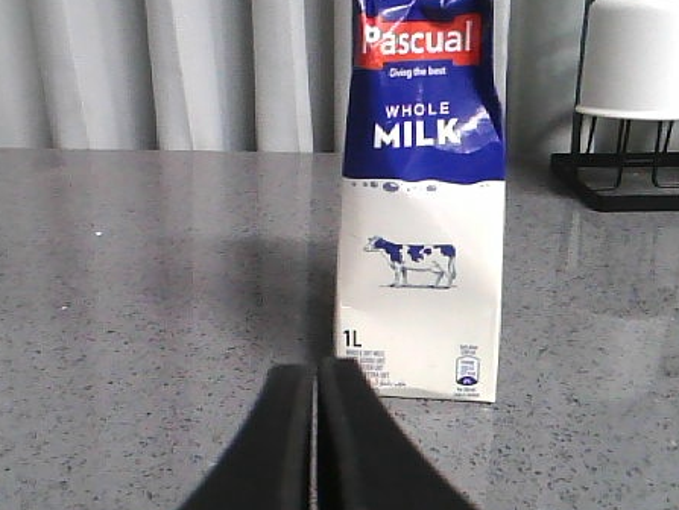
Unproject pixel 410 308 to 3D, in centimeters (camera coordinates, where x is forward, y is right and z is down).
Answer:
(32.7, 3.1, 2.4)

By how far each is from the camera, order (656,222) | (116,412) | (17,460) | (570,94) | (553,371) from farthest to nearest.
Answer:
(570,94) → (656,222) → (553,371) → (116,412) → (17,460)

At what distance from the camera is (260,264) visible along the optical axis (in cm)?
49.7

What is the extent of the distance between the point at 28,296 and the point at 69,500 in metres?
0.20

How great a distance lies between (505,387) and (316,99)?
0.51m

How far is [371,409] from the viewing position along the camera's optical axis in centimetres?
9.8

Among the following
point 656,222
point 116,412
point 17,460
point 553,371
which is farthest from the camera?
point 656,222

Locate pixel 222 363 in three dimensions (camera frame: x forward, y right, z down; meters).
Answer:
(0.375, -0.059, 0.054)

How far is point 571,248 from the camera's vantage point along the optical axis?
0.52 meters

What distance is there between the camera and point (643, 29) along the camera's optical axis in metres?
0.54

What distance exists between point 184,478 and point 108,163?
51.3 centimetres

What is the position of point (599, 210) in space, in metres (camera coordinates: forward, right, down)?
(0.600, 0.208, -0.036)

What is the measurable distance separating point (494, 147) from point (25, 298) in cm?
30.2

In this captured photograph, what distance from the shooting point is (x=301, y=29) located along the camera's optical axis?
756mm

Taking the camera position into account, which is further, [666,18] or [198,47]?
[198,47]

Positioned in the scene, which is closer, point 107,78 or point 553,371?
point 553,371

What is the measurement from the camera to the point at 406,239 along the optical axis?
12.21 inches

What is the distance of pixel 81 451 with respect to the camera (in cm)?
31.1

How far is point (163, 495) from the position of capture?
286 millimetres

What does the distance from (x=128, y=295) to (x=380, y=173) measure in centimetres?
21.9

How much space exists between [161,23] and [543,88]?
396mm

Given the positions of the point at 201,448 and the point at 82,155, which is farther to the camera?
the point at 82,155

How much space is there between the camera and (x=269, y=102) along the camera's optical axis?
2.562 ft
